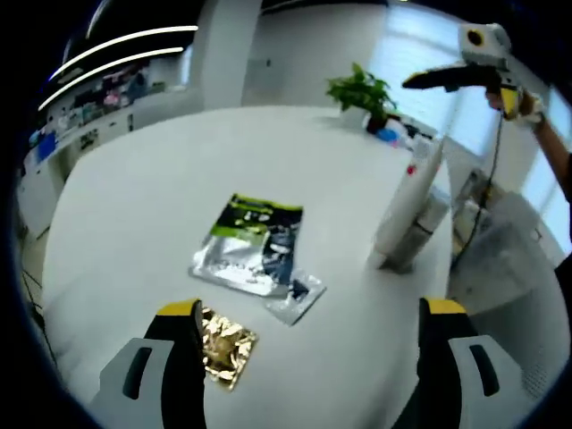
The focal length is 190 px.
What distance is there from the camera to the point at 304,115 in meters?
0.958

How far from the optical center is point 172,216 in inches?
9.23

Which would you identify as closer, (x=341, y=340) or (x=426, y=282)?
(x=341, y=340)

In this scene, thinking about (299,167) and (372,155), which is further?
(372,155)

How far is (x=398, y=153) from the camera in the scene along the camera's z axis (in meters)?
0.743

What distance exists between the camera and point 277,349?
0.467ft

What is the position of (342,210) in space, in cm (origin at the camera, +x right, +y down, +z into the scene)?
(6.6, -1.6, 32.0)

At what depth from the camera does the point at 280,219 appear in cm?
27.3

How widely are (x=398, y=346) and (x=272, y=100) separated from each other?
10.722ft

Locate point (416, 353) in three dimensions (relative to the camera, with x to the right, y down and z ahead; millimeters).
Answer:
(127, 151, 146)

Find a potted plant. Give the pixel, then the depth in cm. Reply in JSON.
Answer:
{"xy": [363, 94], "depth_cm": 75.9}

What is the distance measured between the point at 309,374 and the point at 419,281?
198 mm

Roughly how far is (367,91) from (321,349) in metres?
1.076

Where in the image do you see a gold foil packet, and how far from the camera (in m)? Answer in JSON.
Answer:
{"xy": [226, 343], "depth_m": 0.135}

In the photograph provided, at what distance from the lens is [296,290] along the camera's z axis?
7.61 inches

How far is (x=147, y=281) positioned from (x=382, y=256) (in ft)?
0.937

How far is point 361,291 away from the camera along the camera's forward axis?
0.205 metres

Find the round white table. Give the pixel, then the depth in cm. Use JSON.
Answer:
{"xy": [179, 178], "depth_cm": 31.0}

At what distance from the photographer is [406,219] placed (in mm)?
178

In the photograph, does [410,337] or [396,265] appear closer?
[410,337]

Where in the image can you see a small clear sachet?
(298, 298)
